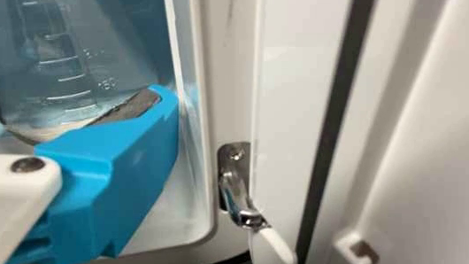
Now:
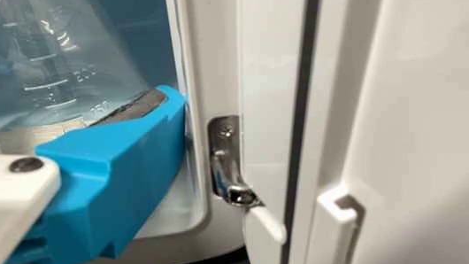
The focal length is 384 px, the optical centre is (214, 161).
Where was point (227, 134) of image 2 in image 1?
[237, 157]
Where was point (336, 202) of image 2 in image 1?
[352, 248]
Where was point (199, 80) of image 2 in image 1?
[212, 111]
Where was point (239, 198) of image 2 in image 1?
[248, 221]
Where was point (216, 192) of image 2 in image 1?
[222, 207]
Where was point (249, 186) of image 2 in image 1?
[259, 211]
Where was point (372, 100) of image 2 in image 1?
[394, 168]
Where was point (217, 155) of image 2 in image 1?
[226, 177]
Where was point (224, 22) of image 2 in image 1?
[239, 61]
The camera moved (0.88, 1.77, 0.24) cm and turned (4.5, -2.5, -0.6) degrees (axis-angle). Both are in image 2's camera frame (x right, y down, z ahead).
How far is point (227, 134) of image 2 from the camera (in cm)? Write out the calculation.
In image 1: (237, 157)
Lens distortion: small
With the camera's turn undone = (237, 157) rotated by (-4.5, 2.5, 0.6) degrees = (254, 188)
Disparity in y = 188 − 134 = 54 px
Pixels from centre = 188 − 161 = 27 px
Depth = (focal length × move down − pixels from centre × move ahead) / disparity = (384 × 1.77 − 27 × 0.24) / 54 = (679.68 − 6.48) / 54 = 673.2 / 54 = 12.5 cm
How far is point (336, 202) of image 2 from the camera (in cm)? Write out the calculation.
In image 1: (352, 248)
Lens distortion: small
With the camera's turn undone = (352, 248) rotated by (-4.5, 2.5, 0.6) degrees = (373, 284)
Disparity in y = 284 − 202 = 82 px
Pixels from centre = 284 − 161 = 123 px
Depth = (focal length × move down − pixels from centre × move ahead) / disparity = (384 × 1.77 − 123 × 0.24) / 82 = (679.68 − 29.52) / 82 = 650.16 / 82 = 7.9 cm
